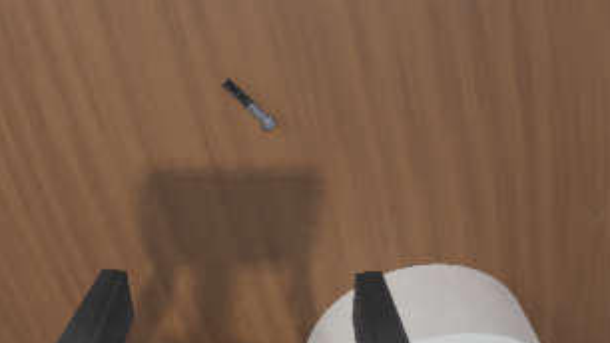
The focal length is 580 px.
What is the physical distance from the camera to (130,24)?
0.204 metres

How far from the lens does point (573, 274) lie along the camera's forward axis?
0.260 metres

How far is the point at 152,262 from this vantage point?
0.247 meters

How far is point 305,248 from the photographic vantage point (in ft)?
0.808

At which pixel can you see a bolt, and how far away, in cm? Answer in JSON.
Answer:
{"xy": [250, 104], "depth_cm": 21.4}

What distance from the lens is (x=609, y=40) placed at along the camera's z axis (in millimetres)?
212

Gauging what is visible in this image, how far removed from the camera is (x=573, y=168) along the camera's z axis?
0.235 metres

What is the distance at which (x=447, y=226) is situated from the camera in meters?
0.245
